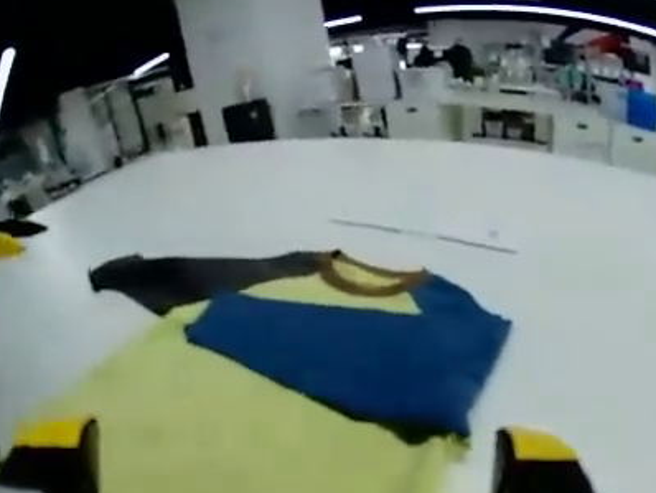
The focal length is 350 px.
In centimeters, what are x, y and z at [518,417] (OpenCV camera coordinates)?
(14.5, 12.2, 20.7)

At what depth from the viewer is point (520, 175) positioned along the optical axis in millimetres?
657

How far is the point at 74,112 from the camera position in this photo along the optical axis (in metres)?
4.00

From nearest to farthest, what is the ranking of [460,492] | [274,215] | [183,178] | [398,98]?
1. [460,492]
2. [274,215]
3. [183,178]
4. [398,98]

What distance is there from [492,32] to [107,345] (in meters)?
6.37

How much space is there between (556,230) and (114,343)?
0.62m

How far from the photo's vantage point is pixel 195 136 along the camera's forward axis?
10.462 feet

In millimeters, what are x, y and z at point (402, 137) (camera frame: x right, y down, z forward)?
(542, -772, 2351)

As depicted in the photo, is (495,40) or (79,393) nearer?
(79,393)

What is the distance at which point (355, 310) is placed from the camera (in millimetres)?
346

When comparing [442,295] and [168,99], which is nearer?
[442,295]

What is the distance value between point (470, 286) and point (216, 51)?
3153 mm

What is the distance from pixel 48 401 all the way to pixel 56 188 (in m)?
4.90

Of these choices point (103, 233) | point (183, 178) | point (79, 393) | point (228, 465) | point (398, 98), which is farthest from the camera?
point (398, 98)

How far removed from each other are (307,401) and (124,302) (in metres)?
0.32

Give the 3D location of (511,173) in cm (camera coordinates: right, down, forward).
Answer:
(40.3, -16.1, 67.3)

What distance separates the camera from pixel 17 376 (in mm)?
300

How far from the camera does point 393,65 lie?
86.03 inches

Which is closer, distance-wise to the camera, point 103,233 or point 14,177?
point 103,233

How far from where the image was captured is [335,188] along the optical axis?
68.8 cm

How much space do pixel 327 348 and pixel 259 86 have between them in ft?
9.16

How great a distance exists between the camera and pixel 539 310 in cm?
30.3

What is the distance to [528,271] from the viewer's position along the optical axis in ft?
1.20
